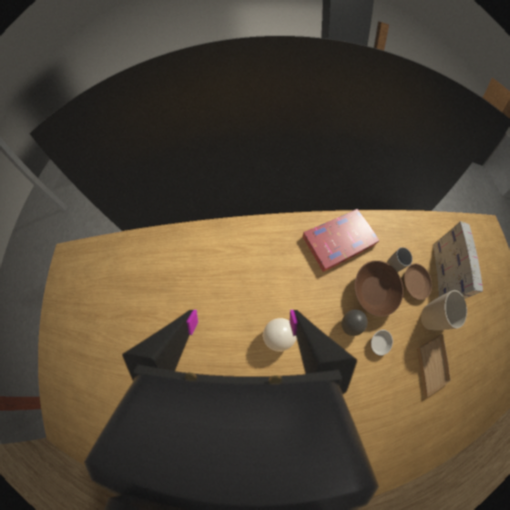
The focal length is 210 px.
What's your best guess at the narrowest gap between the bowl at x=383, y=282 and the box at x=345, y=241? about 1.4 in
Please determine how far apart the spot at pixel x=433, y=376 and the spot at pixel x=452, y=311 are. about 6.7 in
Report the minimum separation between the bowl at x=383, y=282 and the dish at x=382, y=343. about 1.3 in
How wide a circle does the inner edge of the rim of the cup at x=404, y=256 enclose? about 1.8 in
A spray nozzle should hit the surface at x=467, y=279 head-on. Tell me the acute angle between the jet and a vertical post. about 89 degrees
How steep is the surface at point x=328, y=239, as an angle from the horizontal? about 0 degrees
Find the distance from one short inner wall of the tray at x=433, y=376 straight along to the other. about 5.3 in
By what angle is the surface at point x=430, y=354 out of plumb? about 90 degrees
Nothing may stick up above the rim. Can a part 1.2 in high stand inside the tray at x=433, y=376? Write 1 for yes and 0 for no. 0
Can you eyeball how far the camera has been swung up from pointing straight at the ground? about 24 degrees
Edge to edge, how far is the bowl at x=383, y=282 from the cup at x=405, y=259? about 0.3 in
